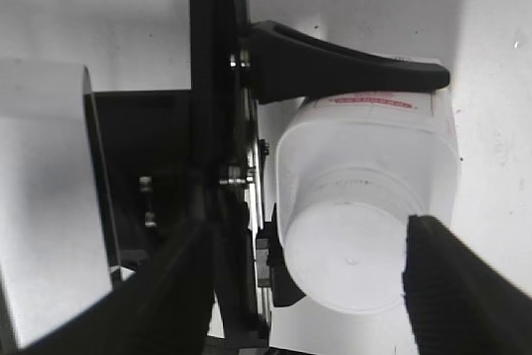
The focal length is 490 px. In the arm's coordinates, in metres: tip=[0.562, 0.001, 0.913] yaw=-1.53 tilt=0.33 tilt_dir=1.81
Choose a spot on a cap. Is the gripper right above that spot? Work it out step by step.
Cap: at (347, 254)
Where the gripper would land: (318, 237)
Offset right in the picture ≈ 0.008 m
Offset up in the picture ≈ -0.004 m
Picture right, in the arm's axes = (cos(yaw), sin(yaw)) = (cos(-1.53), sin(-1.53)) = (0.041, -0.999)
Picture up, in the arm's axes = (-sin(yaw), cos(yaw)) = (0.999, 0.041)
Move = offset right × picture right + offset up × picture up = 0.008 × (0.041, -0.999) + (-0.004) × (0.999, 0.041) = (-0.004, -0.008) m
Target = tip + move = (0.562, 0.001) + (-0.004, -0.008) = (0.558, -0.007) m
Length of the move = √((-0.004)² + (-0.008)²) = 0.009 m
Lined up (within 0.02 m)? 0.009 < 0.02, so yes
